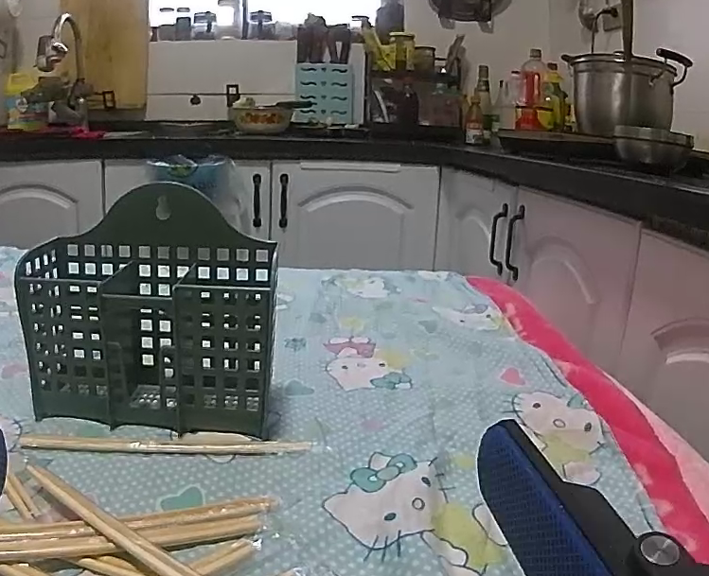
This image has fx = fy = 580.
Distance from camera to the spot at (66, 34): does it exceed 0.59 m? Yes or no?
yes

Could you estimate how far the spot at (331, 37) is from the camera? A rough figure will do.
1.8 m.

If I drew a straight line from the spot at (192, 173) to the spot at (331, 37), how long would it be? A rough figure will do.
The distance is about 0.9 m.

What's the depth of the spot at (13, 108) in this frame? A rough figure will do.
That's 1.6 m.

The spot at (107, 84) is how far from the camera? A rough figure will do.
About 1.7 m.

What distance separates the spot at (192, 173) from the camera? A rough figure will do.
It's about 1.2 m away.

